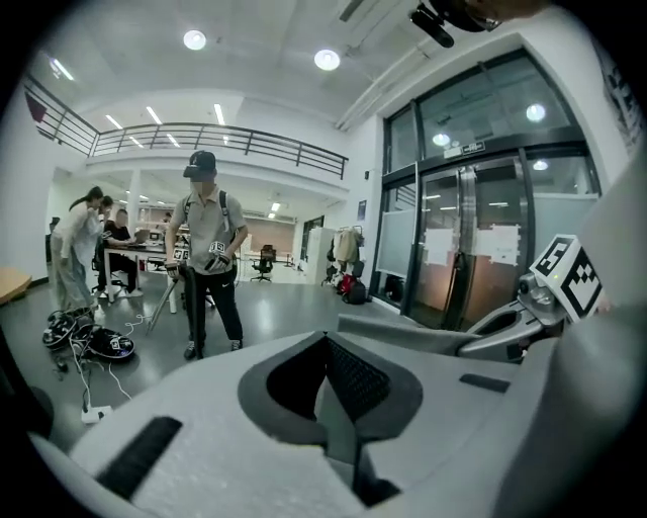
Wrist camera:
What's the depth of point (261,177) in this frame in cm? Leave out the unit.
321
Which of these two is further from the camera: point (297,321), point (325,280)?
point (325,280)
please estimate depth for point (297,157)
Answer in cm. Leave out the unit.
368
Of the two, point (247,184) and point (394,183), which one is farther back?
point (247,184)
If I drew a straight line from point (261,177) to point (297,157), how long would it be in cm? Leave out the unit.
123
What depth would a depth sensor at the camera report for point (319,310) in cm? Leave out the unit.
247
